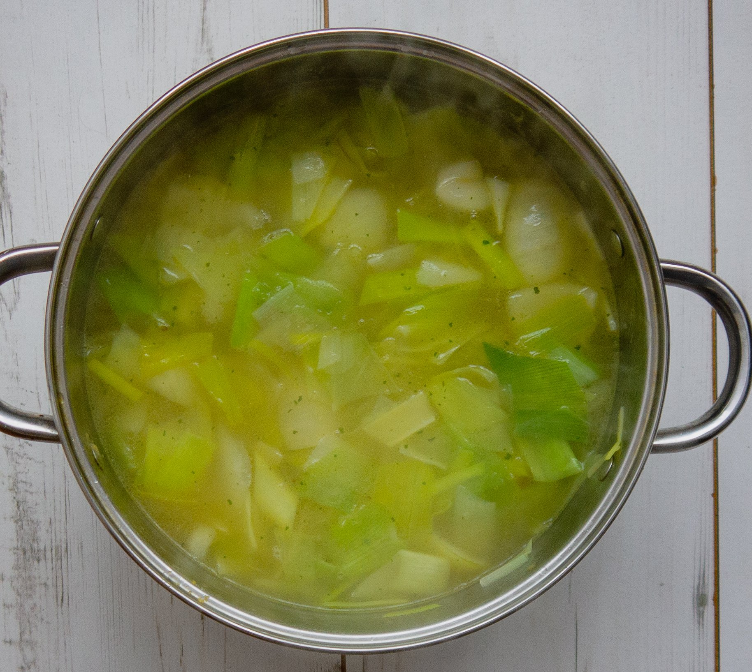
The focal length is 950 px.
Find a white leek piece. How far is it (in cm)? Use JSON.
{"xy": [401, 420], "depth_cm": 40.7}
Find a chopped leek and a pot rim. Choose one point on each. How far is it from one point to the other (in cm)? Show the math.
Chopped leek: at (537, 382), depth ≈ 40.6 cm
Pot rim: at (586, 155), depth ≈ 38.3 cm
Difference across the image ≈ 9.4 cm
Depth difference = 40.6 − 38.3 = 2.3 cm
Total distance = √(difference across the image² + depth difference²) = √(9.4² + 2.3²) = 9.7 cm
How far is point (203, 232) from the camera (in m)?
0.408
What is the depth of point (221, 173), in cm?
41.2
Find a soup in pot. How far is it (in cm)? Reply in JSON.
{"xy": [353, 350], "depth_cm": 40.6}
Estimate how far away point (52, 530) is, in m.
0.428
